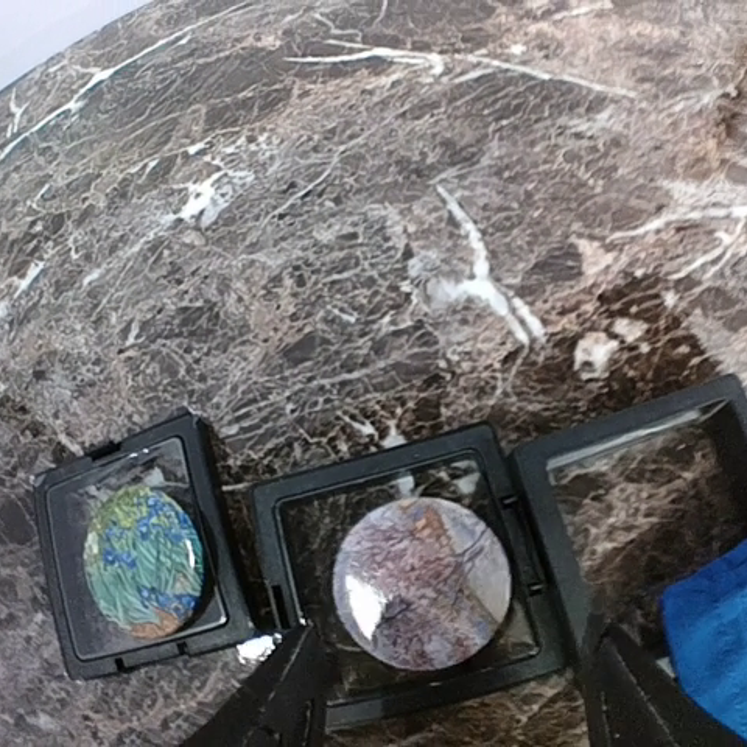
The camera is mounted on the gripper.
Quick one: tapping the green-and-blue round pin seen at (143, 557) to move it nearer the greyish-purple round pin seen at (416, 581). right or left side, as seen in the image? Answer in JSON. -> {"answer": "left"}
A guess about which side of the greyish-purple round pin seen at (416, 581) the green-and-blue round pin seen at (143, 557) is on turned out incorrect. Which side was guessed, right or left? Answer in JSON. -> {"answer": "right"}
